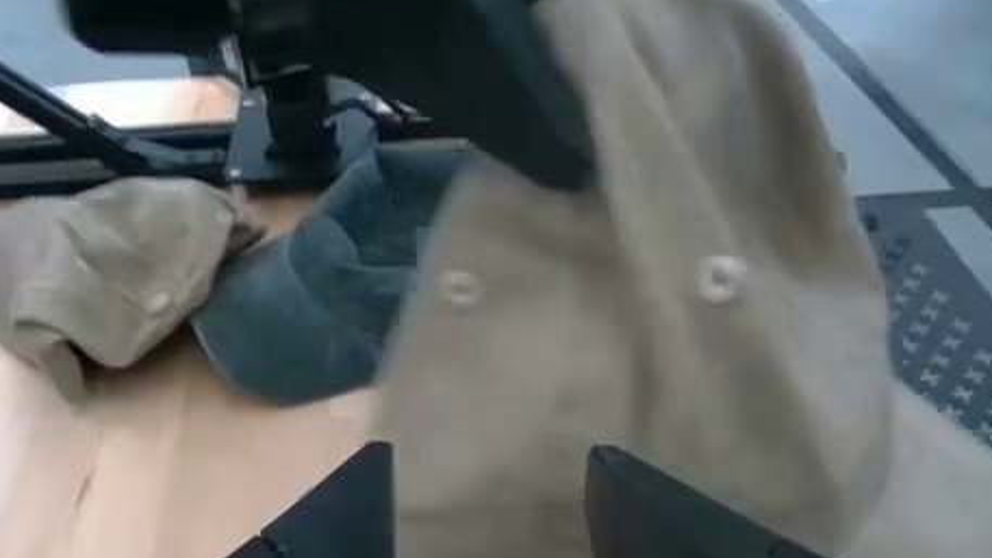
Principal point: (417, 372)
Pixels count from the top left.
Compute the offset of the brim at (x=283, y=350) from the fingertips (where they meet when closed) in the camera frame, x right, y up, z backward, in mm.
(-94, 28, -332)
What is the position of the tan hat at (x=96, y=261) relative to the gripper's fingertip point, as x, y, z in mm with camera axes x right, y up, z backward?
(-215, 85, -337)
